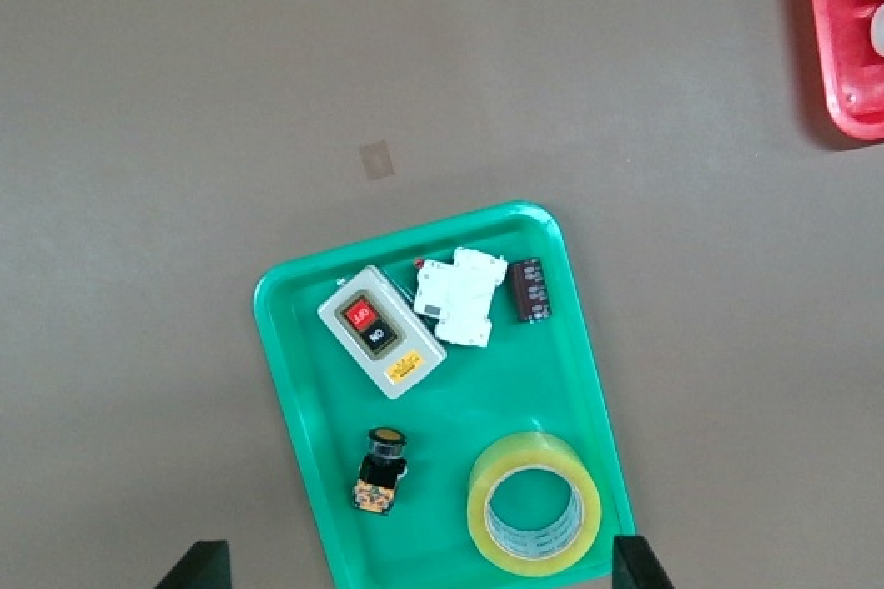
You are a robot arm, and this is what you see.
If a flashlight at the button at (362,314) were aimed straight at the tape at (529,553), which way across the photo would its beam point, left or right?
Right
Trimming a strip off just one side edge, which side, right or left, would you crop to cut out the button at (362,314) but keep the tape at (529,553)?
Left
